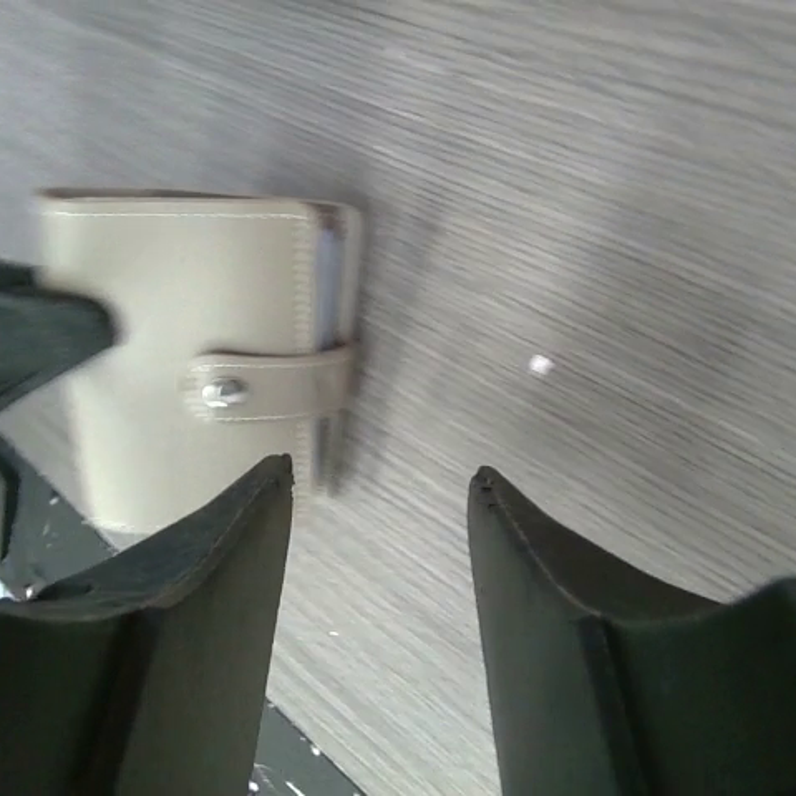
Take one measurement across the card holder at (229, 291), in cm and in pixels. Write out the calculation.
Physical span ≈ 7.5 cm
Opposite edges: (81, 366), (351, 373)
Span in the image = √((351 - 81)² + (373 - 366)²) = 270 px
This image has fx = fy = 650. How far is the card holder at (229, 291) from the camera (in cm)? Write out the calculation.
Depth = focal length × physical span / span in the image = 650 × 7.5 / 270 = 18.1 cm
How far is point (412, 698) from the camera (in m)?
0.227
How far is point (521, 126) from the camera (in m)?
0.163
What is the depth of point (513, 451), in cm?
18.4
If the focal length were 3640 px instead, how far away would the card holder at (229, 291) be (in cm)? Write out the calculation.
Depth = focal length × physical span / span in the image = 3640 × 7.5 / 270 = 101.1 cm
